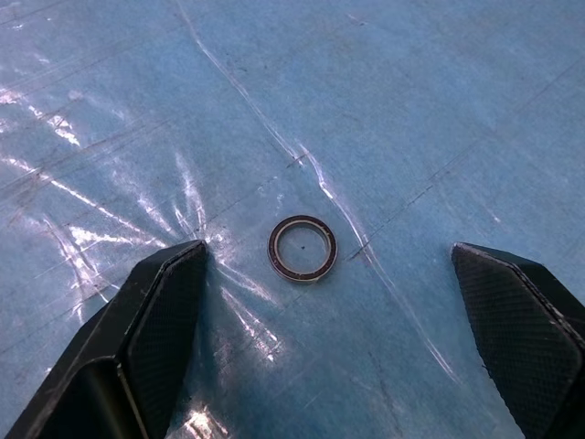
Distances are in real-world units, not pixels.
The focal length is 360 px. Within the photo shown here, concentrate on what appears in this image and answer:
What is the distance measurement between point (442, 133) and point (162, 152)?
97mm

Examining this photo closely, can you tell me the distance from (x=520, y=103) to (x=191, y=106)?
12.6 centimetres

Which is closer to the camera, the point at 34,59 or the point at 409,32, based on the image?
the point at 34,59

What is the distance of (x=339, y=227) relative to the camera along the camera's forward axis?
4.25 inches

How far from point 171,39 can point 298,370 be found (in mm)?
126

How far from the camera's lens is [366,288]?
0.10m

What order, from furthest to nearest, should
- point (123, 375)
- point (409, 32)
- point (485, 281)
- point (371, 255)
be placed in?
point (409, 32), point (371, 255), point (485, 281), point (123, 375)

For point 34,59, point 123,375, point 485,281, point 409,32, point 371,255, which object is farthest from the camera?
point 409,32

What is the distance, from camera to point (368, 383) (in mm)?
93

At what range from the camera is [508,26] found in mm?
162

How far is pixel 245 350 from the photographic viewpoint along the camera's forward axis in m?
0.09

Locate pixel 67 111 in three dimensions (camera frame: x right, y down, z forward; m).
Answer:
(-0.074, -0.037, 0.119)

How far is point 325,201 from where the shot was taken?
0.11m

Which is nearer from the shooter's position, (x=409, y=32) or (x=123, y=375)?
(x=123, y=375)

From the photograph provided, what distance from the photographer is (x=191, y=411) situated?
8.7 centimetres

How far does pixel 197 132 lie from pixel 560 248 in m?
0.12

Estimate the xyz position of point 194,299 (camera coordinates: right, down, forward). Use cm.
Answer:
(-2.3, 2.0, 9.0)

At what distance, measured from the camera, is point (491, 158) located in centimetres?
12.6

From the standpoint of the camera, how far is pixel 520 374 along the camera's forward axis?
0.07 m

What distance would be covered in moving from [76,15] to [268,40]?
7.6 centimetres

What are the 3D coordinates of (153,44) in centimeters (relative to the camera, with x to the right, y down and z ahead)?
(-5.1, -6.7, 13.5)

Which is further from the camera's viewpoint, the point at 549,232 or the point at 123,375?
the point at 549,232
